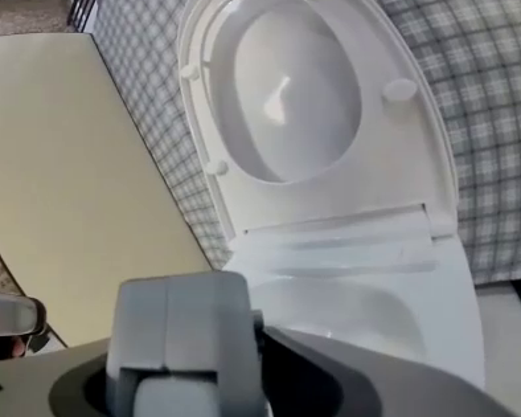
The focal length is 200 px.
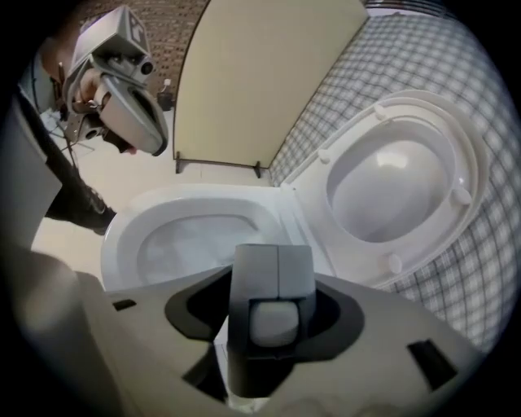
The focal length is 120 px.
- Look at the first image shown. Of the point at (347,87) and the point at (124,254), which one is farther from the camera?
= point at (124,254)
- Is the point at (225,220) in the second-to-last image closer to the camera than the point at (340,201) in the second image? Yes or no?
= no
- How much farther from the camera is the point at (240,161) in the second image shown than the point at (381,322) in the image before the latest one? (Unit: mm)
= 846
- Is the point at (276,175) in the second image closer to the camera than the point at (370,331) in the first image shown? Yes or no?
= no
